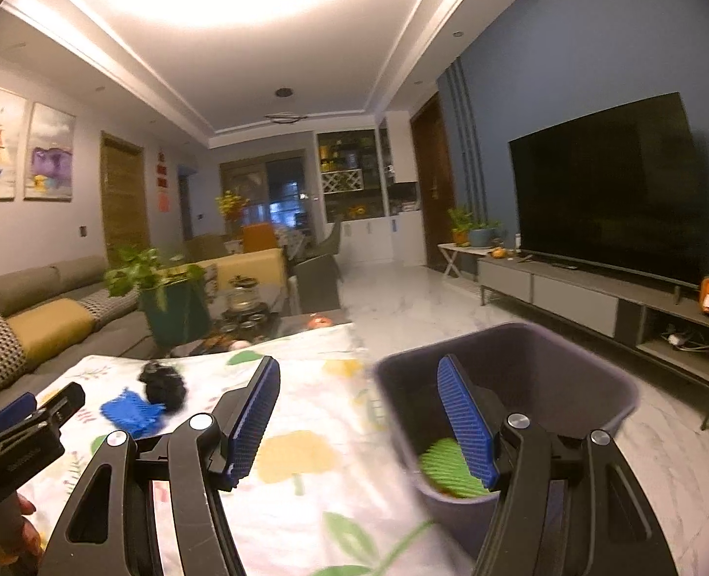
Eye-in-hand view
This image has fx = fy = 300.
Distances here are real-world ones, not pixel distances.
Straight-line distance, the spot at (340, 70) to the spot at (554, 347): 3.727 meters.
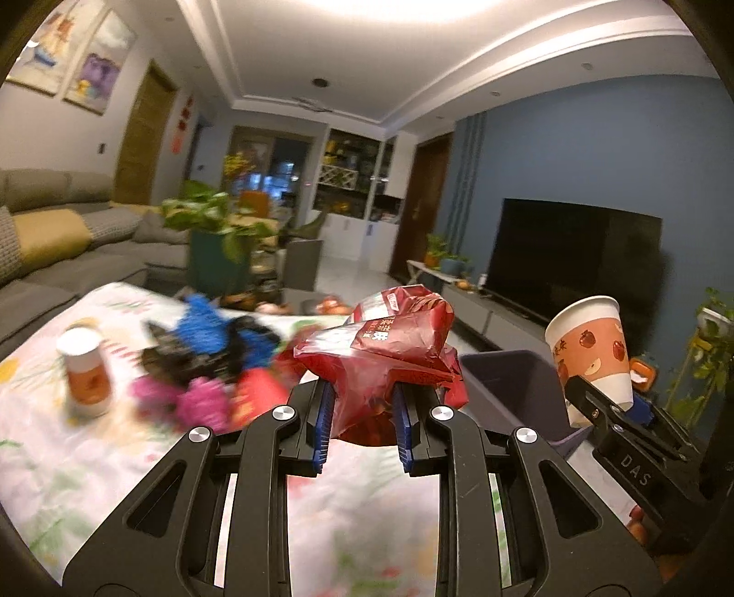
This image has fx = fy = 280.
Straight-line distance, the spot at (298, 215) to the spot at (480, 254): 3.304 meters.
